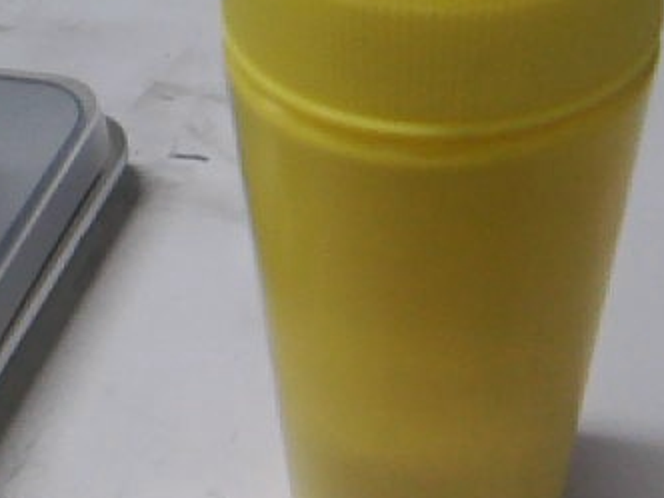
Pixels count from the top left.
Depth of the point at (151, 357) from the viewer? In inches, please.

11.2 inches.

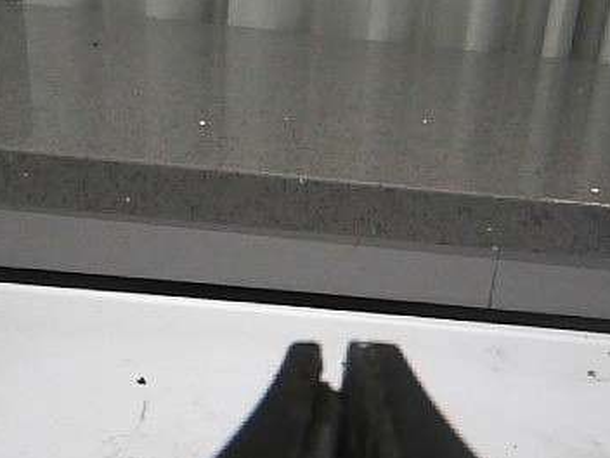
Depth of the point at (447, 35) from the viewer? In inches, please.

43.6 inches.

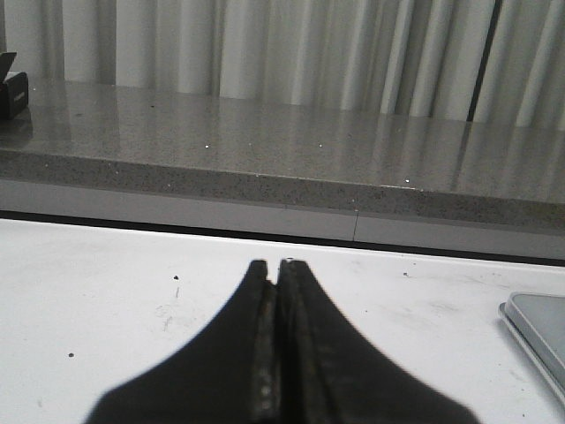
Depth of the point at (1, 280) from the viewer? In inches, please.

17.7 inches.

